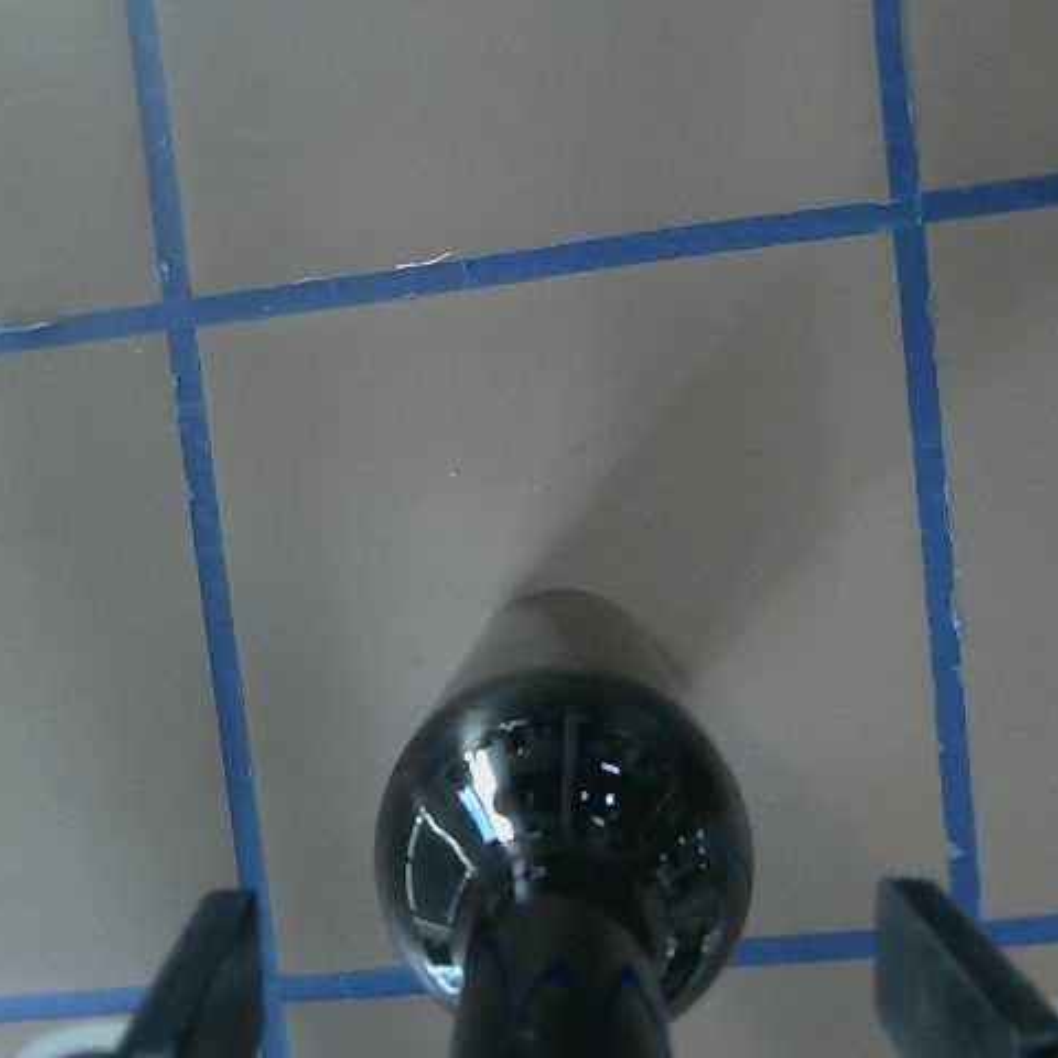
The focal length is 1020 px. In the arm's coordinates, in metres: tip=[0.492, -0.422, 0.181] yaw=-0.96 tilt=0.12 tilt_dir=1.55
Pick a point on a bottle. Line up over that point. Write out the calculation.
Bottle: pixel (560, 829)
Where the gripper would land: (562, 905)
Error right in the image ≈ 0.000 m
Error up in the image ≈ 0.007 m
Image right, in the arm's axes = (cos(yaw), sin(yaw)) = (cos(-0.96), sin(-0.96)) = (0.574, -0.819)
Image up, in the arm's axes = (-sin(yaw), cos(yaw)) = (0.819, 0.574)
Move = error right × image right + error up × image up = 0.000 × (0.574, -0.819) + 0.007 × (0.819, 0.574) = (0.006, 0.004) m
Goal = tip + move = (0.492, -0.422) + (0.006, 0.004) = (0.498, -0.418) m
Distance to move = √(0.006² + 0.004²) = 0.007 m
Lined up before the move (within 0.02 m)? 0.007 < 0.02, so yes
